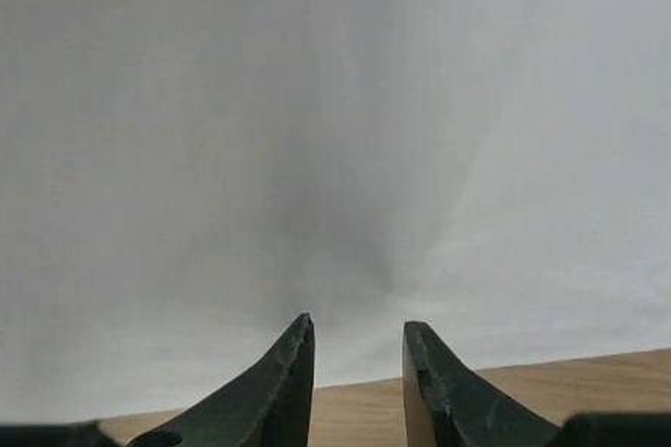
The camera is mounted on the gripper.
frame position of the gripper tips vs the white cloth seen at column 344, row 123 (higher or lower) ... lower
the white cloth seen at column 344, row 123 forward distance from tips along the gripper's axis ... 1.1 inches
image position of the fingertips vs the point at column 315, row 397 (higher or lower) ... higher
